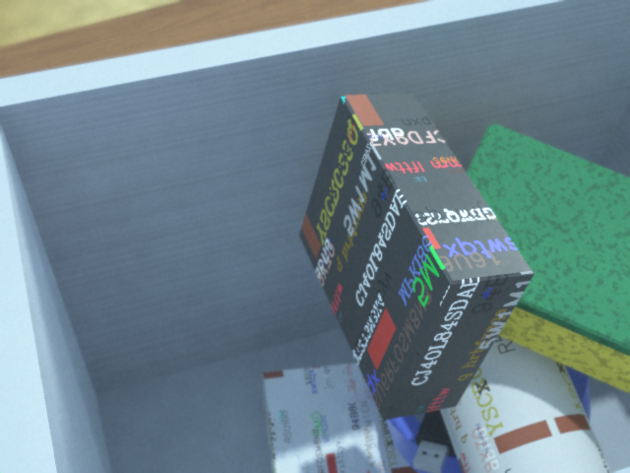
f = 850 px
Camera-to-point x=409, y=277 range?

approximately 263 mm

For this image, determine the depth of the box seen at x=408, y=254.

approximately 262 mm

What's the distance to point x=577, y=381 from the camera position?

approximately 381 mm

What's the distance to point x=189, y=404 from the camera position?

approximately 458 mm

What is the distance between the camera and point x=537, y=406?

approximately 317 mm

